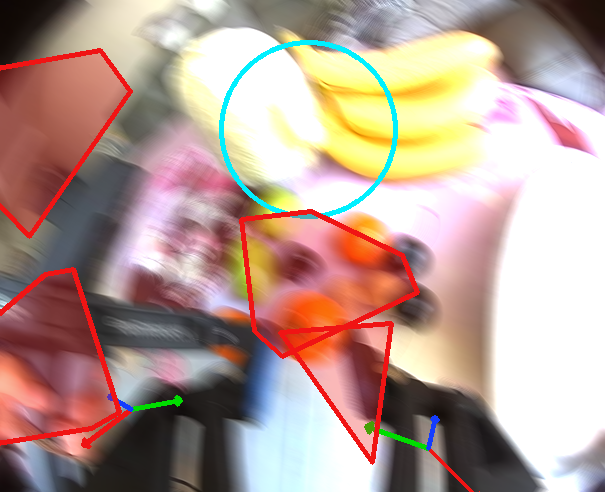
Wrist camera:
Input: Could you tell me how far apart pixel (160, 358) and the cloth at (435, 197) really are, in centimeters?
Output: ~33.0 centimetres
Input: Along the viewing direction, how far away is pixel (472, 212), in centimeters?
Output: 13.6 centimetres from the camera.
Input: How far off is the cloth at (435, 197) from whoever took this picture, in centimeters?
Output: Looks like 15.6 centimetres.
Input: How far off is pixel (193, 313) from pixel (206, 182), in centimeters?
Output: Estimated: 29.3 centimetres.
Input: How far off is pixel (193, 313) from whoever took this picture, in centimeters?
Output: About 9.9 centimetres.
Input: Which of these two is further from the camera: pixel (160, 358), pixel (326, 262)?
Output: That's pixel (160, 358).
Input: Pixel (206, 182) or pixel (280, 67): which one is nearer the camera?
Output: Pixel (280, 67) is closer to the camera.
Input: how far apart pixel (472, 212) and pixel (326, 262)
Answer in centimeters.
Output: The distance is about 12.1 centimetres.
